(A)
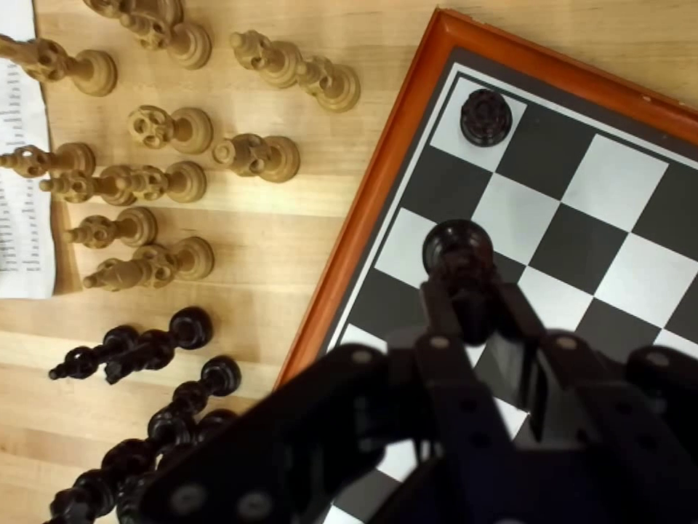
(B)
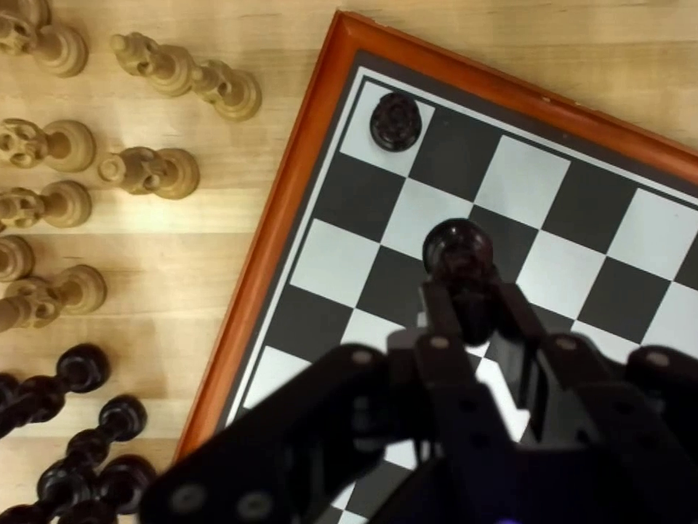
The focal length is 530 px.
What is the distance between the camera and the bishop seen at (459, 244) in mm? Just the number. 188
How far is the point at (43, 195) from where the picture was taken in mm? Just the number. 318
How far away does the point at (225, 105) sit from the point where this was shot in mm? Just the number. 303
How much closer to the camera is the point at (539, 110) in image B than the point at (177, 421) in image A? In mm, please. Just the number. 108
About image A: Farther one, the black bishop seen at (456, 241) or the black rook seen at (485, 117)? black rook
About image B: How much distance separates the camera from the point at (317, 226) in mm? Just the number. 302
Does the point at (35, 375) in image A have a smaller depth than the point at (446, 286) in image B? no
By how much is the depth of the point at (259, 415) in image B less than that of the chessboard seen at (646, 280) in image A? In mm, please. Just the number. 181
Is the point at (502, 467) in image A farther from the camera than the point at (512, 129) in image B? no
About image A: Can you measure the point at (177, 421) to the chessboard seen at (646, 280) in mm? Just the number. 323
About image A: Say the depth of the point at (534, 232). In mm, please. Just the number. 295
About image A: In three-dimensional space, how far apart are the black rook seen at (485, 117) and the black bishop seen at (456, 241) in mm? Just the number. 82
